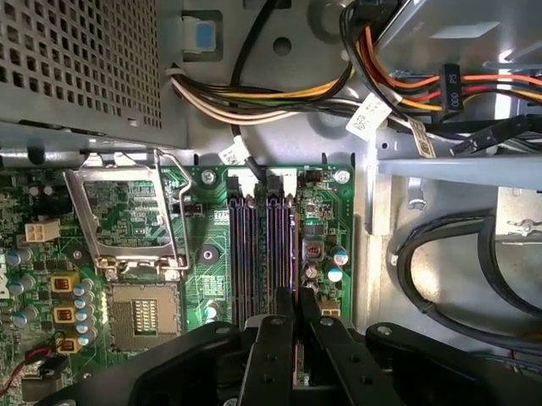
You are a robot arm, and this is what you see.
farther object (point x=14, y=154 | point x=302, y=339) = point x=14, y=154
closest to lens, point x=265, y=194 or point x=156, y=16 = point x=156, y=16
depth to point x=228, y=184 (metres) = 0.163
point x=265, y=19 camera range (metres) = 0.178
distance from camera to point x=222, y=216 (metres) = 0.183
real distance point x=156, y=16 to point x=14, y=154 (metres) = 0.119
